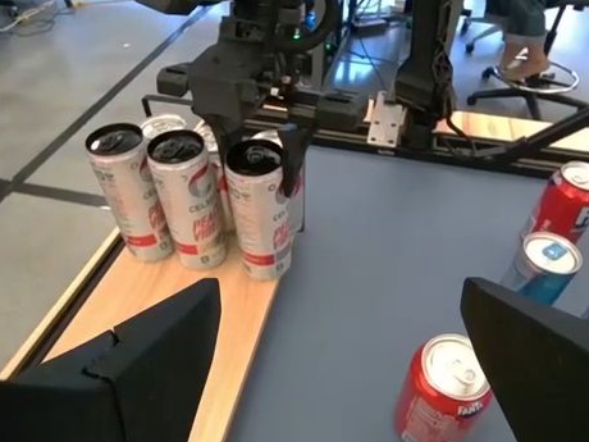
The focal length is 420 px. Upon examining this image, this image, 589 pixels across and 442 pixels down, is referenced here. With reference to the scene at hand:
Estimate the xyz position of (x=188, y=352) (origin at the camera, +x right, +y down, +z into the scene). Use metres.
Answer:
(-0.021, 0.027, 0.084)

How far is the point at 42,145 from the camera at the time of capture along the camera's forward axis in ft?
7.280

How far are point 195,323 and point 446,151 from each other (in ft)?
2.302

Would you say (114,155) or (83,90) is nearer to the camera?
(114,155)

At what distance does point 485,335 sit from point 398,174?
0.624 meters

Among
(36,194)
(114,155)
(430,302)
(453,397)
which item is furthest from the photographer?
(36,194)

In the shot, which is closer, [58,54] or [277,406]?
[277,406]

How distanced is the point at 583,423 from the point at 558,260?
1.226 feet

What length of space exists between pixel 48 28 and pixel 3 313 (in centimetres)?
287.5

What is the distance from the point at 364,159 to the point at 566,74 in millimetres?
2948

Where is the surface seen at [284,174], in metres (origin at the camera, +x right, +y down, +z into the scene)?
(-0.009, -0.043, 0.388)

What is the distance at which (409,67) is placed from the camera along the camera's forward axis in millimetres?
597

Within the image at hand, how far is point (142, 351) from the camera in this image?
2.65 inches

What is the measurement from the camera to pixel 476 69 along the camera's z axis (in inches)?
117.23

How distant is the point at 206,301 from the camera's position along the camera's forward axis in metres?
0.095

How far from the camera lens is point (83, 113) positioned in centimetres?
246.6

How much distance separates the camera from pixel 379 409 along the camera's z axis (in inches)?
16.32

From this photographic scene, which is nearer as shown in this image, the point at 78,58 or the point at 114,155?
the point at 114,155

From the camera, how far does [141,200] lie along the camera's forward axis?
1.448 feet

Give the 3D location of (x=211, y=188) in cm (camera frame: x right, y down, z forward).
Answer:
(-8.5, -3.3, 43.0)

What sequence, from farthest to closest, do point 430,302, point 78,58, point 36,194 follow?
1. point 78,58
2. point 36,194
3. point 430,302

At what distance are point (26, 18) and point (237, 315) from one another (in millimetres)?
4209

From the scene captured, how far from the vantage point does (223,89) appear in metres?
0.319
